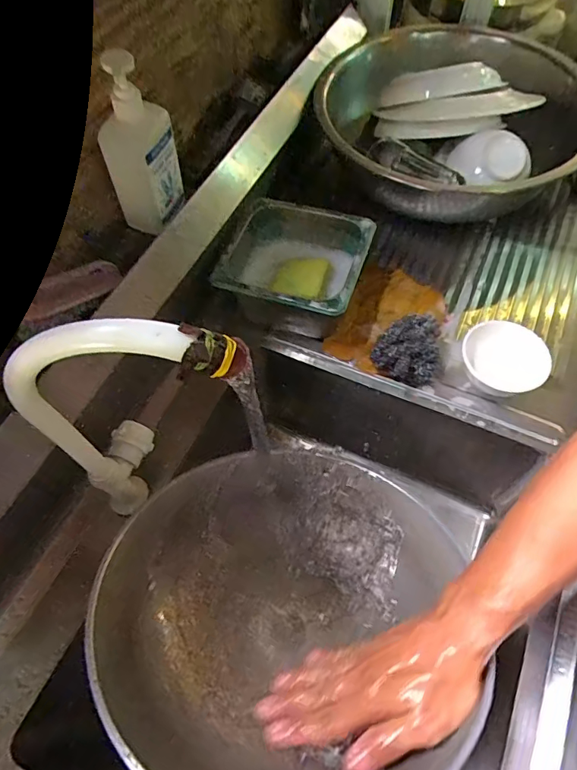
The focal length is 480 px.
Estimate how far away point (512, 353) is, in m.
0.555
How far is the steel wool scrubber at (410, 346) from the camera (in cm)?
59.5
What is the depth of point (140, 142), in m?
0.516
